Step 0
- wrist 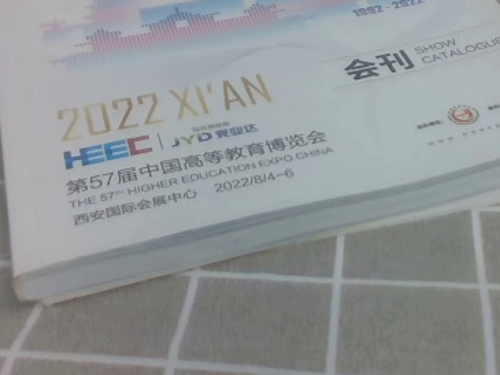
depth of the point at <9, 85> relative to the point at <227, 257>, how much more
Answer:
about 55 mm
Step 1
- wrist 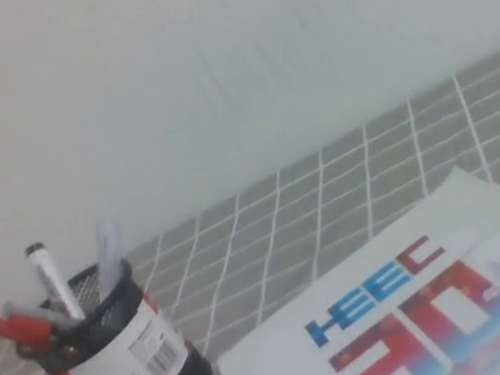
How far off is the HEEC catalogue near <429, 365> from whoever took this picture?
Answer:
about 417 mm
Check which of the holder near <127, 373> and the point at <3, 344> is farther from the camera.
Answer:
the point at <3, 344>
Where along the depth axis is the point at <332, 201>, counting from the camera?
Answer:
about 698 mm
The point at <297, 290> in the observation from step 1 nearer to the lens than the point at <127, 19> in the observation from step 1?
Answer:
yes
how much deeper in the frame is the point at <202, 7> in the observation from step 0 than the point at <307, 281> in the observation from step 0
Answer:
about 94 mm
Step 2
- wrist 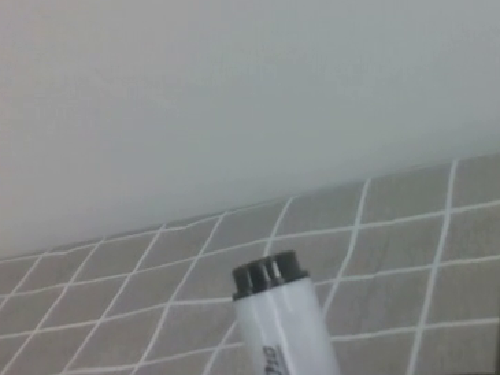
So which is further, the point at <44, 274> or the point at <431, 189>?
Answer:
the point at <44, 274>
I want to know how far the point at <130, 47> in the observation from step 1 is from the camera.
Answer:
about 791 mm
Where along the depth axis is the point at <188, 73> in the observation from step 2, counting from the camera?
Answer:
about 465 mm
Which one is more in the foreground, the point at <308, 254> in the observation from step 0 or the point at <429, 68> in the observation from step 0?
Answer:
the point at <308, 254> in the observation from step 0
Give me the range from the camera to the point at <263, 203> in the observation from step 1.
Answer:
about 792 mm
